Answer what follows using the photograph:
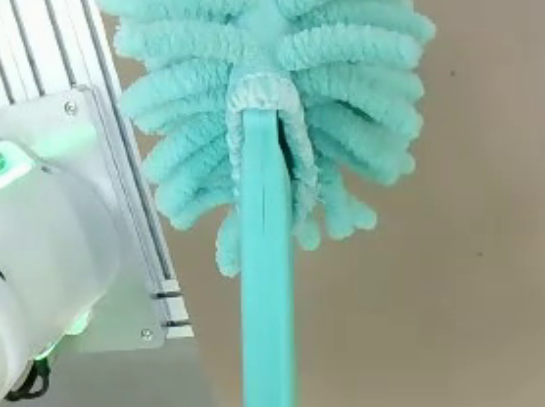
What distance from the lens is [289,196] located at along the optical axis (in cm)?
13.0

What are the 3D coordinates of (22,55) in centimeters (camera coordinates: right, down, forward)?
(-18.2, -11.4, 50.4)

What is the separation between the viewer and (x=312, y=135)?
0.145 meters

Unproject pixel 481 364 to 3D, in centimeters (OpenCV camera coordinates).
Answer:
(12.6, 9.3, 40.7)

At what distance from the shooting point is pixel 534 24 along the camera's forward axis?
0.328 m

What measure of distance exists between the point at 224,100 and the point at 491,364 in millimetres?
322

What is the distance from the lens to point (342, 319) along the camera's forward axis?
1.381ft

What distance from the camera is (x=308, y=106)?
5.63 inches

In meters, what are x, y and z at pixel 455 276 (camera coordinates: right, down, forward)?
(0.103, 0.039, 0.390)

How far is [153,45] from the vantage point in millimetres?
139

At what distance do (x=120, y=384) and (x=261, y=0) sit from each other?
4.838 ft

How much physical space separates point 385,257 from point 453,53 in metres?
0.121

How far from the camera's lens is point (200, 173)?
0.485 ft

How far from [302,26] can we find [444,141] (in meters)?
0.239

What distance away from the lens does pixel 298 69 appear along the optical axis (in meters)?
0.137

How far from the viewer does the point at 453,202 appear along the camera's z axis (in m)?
0.375

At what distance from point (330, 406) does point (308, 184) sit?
0.336m

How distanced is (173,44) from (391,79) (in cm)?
4.4
